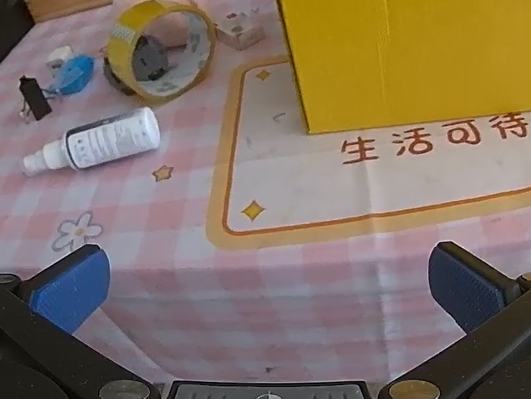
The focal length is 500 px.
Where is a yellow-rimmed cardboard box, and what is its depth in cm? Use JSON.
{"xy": [484, 0], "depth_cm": 27.6}
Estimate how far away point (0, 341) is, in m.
0.066
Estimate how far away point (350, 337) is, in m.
0.317
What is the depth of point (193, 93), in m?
0.439
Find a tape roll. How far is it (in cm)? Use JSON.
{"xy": [190, 67], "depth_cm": 45.6}
